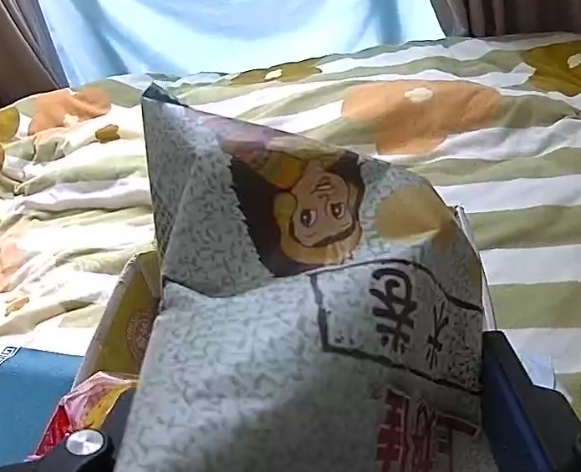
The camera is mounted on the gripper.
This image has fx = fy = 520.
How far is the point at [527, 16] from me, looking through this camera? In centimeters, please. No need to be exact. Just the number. 114
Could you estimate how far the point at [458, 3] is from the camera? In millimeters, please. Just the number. 1135
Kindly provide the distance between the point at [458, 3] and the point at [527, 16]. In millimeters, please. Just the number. 197
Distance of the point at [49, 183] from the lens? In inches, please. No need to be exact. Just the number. 43
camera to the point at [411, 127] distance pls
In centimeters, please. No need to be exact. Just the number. 86
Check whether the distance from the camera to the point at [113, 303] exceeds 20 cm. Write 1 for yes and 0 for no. 1
